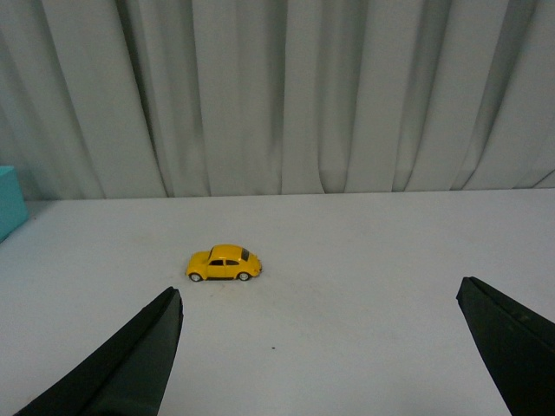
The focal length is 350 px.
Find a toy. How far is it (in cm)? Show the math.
Location: (228, 260)
Edge pixels: (189, 263), (259, 262)
Span in the image = sqrt((259 - 189)**2 + (263 - 262)**2) = 70 px
Real span ~ 9.4 cm
Depth = focal length * real span / span in the image = 350 * 9.4 / 70 = 47.0 cm
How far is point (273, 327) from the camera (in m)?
0.413
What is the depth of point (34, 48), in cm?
52.1
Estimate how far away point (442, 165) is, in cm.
64.2
